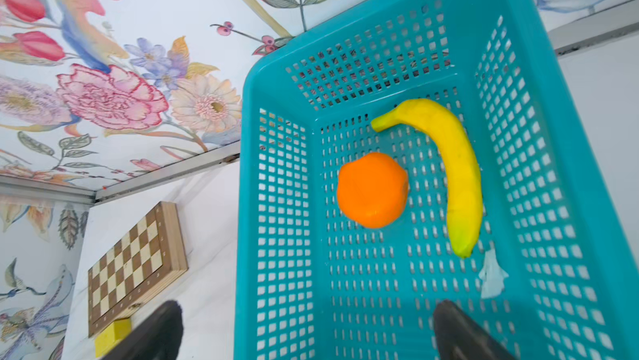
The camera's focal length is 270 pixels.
Give the position of the yellow banana in the camera frame (x right, y forward, z up), in metres. (0.118, 0.276, 0.046)
